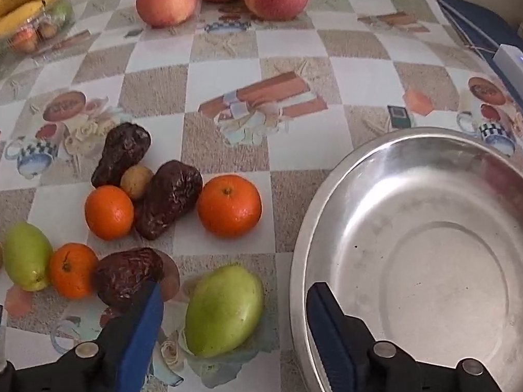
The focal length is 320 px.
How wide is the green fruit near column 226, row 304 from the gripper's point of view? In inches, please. Roughly 1.5 inches.
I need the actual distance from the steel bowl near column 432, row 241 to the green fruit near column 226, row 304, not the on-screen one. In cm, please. About 15.0 centimeters apart.
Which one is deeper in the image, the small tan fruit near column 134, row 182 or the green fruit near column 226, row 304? The small tan fruit is deeper.
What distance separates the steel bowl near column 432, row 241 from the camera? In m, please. It's roughly 0.190 meters from the lens.
